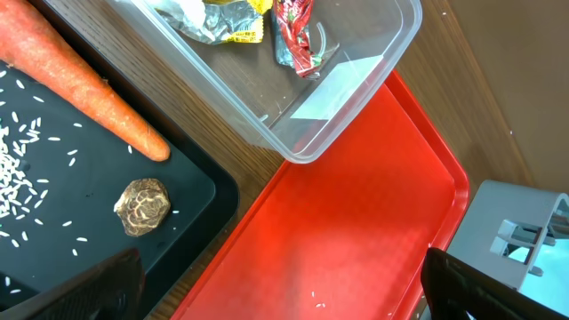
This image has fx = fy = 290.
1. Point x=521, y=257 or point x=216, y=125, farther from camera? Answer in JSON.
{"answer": "point x=521, y=257"}
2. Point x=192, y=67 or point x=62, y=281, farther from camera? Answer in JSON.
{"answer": "point x=62, y=281"}
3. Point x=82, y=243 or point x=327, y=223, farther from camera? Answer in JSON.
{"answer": "point x=327, y=223"}
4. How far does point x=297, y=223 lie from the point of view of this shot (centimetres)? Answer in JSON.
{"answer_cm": 32}
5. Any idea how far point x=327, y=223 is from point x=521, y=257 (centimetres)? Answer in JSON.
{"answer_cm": 29}
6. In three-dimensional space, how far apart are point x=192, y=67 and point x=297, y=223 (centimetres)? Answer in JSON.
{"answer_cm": 20}
